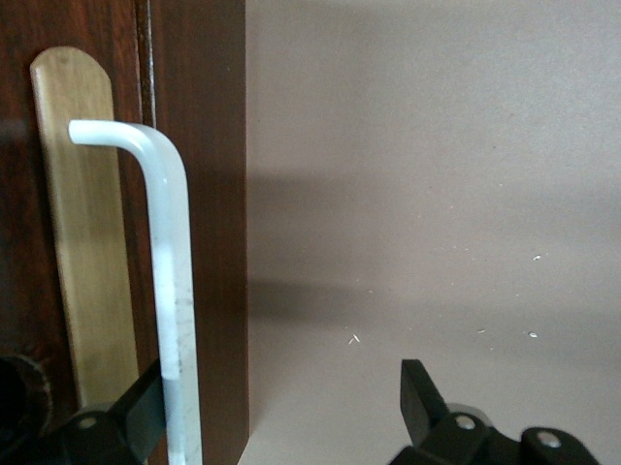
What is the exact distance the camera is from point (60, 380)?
122mm

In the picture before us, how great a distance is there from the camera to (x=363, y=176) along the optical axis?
252mm

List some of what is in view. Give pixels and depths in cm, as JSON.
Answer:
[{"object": "white bar handle", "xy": [173, 281], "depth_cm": 12.0}]

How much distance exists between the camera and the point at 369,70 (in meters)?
0.236

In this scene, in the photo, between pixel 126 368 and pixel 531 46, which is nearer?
pixel 126 368

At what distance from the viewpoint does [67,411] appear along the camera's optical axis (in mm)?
126

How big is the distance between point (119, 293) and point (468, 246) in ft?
0.675

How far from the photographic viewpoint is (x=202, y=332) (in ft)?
0.696

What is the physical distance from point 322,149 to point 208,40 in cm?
9.6

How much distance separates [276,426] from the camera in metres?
0.315

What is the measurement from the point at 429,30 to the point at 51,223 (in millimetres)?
220

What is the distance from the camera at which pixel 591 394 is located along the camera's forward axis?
25.3 centimetres

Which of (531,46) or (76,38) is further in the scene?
(531,46)

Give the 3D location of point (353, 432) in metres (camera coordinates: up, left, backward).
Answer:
(-0.157, -0.032, -0.300)

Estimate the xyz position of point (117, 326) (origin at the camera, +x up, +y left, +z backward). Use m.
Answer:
(-0.034, 0.074, -0.142)

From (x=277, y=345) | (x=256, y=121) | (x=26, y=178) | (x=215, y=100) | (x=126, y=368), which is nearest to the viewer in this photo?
(x=26, y=178)

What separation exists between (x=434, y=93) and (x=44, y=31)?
19.8 cm

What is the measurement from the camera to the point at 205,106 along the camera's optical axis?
0.196 m
